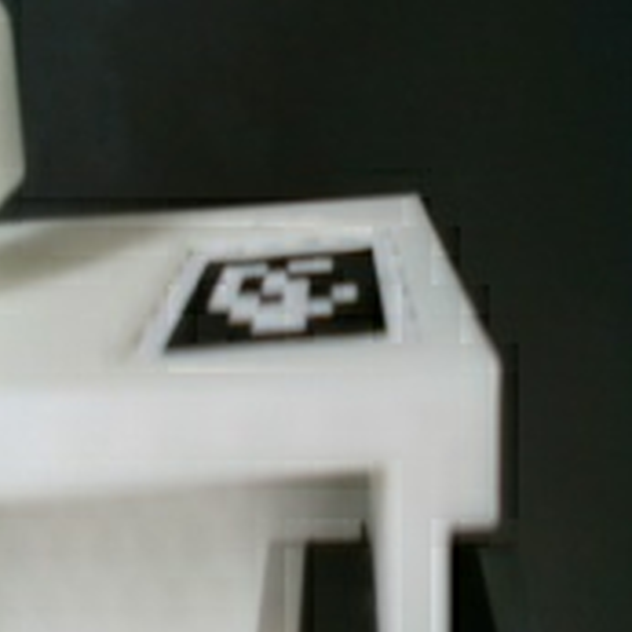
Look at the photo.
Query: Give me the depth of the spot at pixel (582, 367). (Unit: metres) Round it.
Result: It's about 0.14 metres away.
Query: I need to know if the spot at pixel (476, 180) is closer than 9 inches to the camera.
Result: Yes.
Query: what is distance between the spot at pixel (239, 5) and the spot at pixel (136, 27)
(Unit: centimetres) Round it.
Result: roughly 2 centimetres
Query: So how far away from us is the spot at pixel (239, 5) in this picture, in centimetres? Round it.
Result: I'd estimate 13 centimetres.
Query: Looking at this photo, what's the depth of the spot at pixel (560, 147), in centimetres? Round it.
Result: About 13 centimetres from the camera.
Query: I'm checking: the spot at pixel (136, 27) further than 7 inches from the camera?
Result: No.
